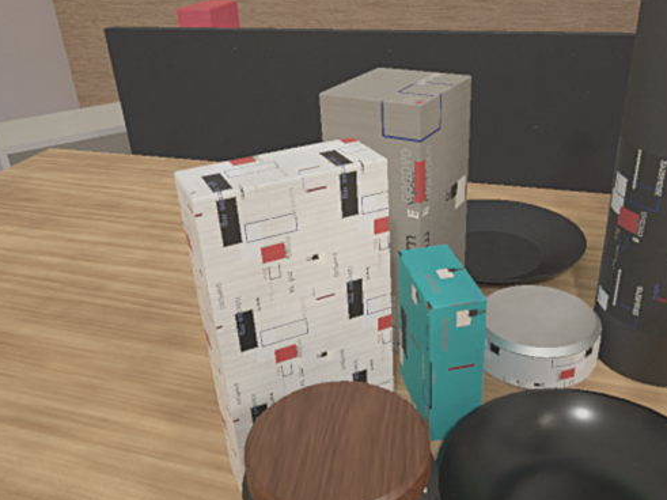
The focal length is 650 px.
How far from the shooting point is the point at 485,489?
346mm

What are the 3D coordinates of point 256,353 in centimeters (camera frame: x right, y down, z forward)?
(-3.7, 4.9, 31.1)

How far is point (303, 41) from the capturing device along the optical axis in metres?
0.93

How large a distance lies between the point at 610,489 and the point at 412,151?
0.719 feet

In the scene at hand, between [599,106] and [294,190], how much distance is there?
0.67 m

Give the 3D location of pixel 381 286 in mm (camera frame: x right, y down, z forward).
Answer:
(24, 18, 325)

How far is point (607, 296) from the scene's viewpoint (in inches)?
16.76

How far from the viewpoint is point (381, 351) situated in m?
0.34

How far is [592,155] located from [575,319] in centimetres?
49.0

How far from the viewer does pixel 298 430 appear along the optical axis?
25.2 centimetres

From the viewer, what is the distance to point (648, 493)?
339mm

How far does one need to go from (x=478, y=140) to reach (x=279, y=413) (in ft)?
2.34

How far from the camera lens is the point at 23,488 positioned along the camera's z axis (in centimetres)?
38.4

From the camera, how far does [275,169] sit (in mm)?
292

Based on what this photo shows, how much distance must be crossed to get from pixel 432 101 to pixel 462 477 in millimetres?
214

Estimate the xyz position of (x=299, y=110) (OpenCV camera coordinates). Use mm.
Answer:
(-50, -207, 982)

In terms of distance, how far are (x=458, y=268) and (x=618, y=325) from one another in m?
0.13

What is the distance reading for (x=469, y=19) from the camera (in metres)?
2.74
